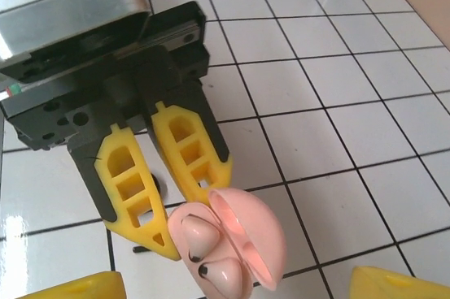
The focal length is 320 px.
**Question:** From a fixed spot the same distance from both, which of the earbud located at (224, 273) or the pink charging case located at (231, 244) would need less zoom to fill the frame?
**Answer:** the pink charging case

**Question:** Placing ten identical items end to end, which would make the longer row: ten of the pink charging case located at (231, 244) or the earbud located at (224, 273)?
**Answer:** the pink charging case

